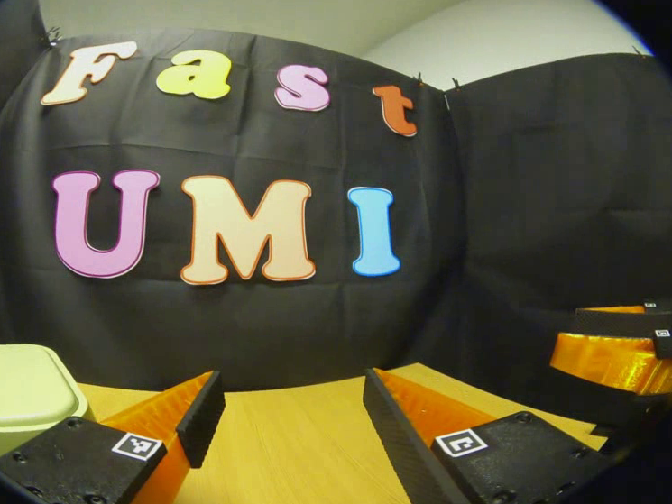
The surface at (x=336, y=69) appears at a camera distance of 816 mm.
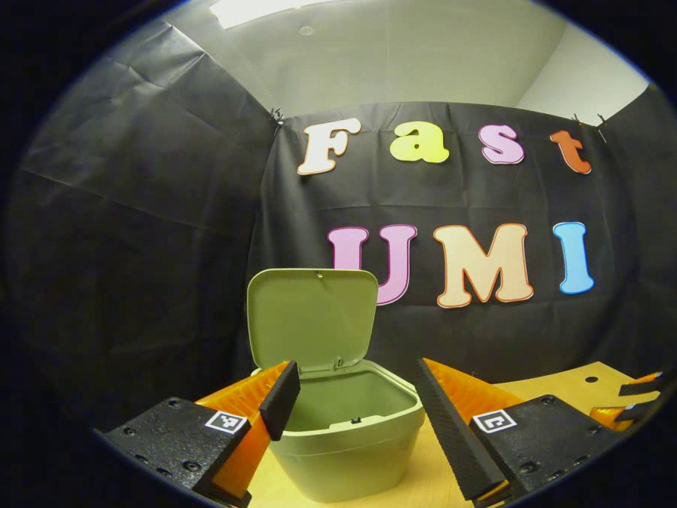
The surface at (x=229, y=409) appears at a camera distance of 75 mm.
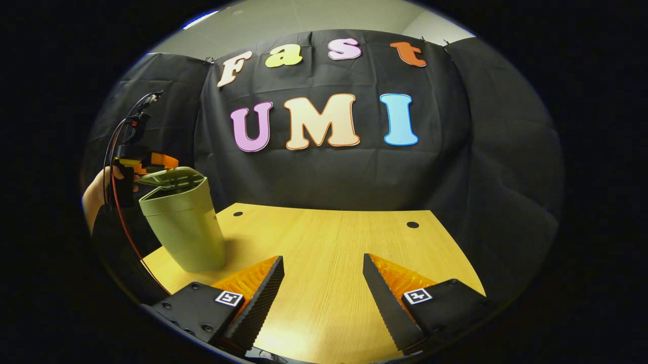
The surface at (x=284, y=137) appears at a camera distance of 751 mm.
